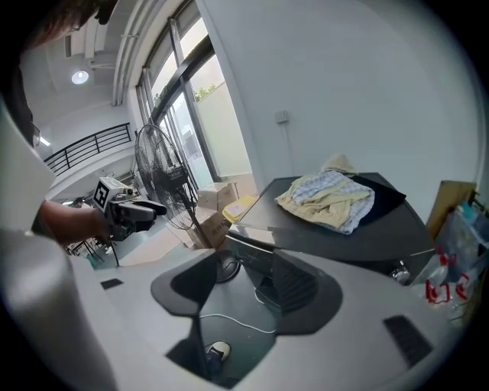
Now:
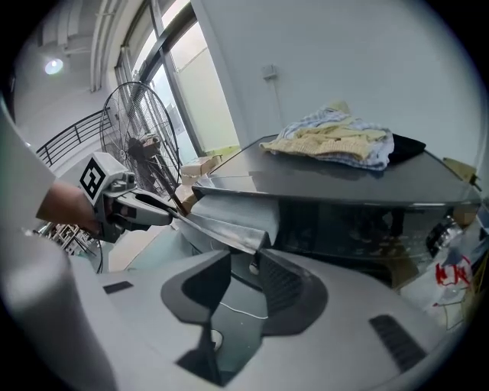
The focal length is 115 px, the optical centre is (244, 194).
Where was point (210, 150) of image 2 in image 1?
[225, 176]
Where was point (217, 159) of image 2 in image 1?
[232, 186]
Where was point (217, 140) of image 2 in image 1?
[232, 168]
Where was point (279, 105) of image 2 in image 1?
[289, 147]
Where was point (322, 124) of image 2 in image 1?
[319, 192]
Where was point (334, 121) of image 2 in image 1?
[328, 188]
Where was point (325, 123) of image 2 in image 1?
[321, 191]
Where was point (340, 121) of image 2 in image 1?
[333, 186]
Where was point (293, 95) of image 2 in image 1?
[302, 138]
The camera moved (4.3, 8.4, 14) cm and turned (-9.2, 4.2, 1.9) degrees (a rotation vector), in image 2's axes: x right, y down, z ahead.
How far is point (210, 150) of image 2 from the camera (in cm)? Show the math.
In image 1: (225, 176)
Lens distortion: small
Corrected for the turn = (225, 176) rotated by (9.2, -4.2, -1.9) degrees = (214, 157)
Shift in y = 157 - 150 = 7 px, too small to triangulate
Depth ≈ 162.3 cm
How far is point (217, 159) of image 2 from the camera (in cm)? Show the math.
In image 1: (232, 186)
Lens distortion: small
Corrected for the turn = (232, 186) rotated by (9.2, -4.2, -1.9) degrees = (222, 167)
Shift in y = 167 - 159 = 8 px, too small to triangulate
Depth ≈ 132.3 cm
